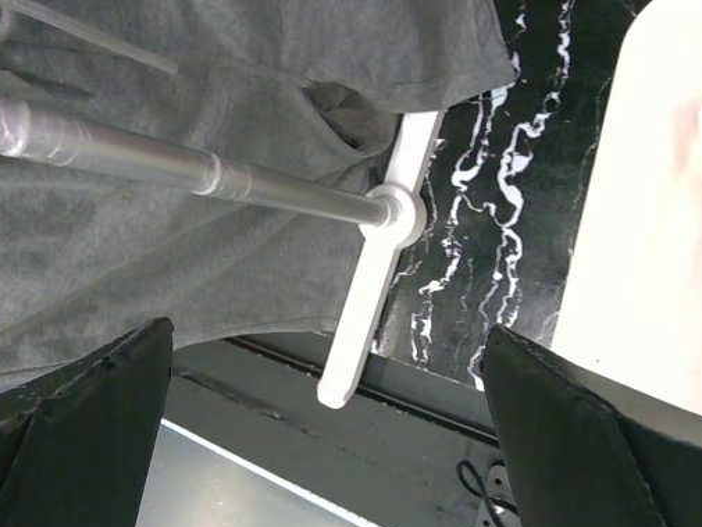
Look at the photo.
Is pixel (446, 413) out past 30 centimeters from the camera?
a: Yes
b: No
a
Depth comparison between pixel (186, 367) and pixel (235, 31): which is farther?
a: pixel (186, 367)
b: pixel (235, 31)
a
Which is farther away in this picture, pixel (331, 309) or pixel (355, 50)?
a: pixel (331, 309)
b: pixel (355, 50)
a
Quick check: how far is pixel (642, 175) from pixel (91, 3)?
a: 48.8 centimeters
b: 22.7 centimeters
b
distance camera pixel (642, 175)
a: 19.2 centimeters
b: 39.9 centimeters
a
How far back from the lens is pixel (91, 3)?
a: 42.9 centimeters
b: 22.2 centimeters
c: 11.5 centimeters
d: 5.9 centimeters
b
Distance of pixel (331, 309) relative to pixel (446, 413)?
a: 4.9 centimeters
b: 14.5 centimeters
c: 8.4 centimeters
b
I need the actual distance from pixel (235, 31) to pixel (186, 367), not the on-screen one.
a: 44.2 centimeters
b: 90.7 centimeters
c: 381.6 centimeters
d: 186.0 centimeters
a
